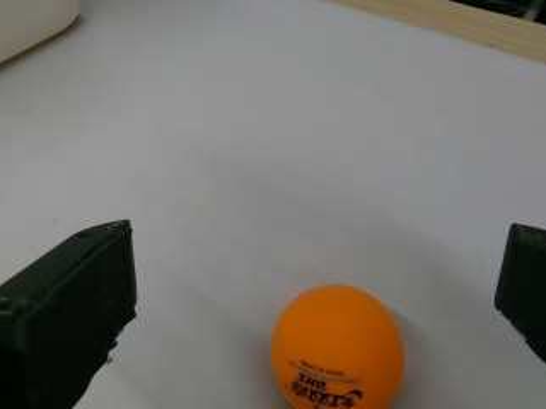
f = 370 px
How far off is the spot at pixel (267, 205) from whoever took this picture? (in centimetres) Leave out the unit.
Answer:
16.8
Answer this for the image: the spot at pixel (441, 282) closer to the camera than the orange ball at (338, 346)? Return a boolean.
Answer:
false
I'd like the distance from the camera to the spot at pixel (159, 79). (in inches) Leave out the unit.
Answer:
9.0
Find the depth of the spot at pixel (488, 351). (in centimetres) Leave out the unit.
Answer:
12.6
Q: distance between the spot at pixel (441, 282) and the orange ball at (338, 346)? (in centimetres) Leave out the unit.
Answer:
6.5
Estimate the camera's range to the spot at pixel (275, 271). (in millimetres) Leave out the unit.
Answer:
149
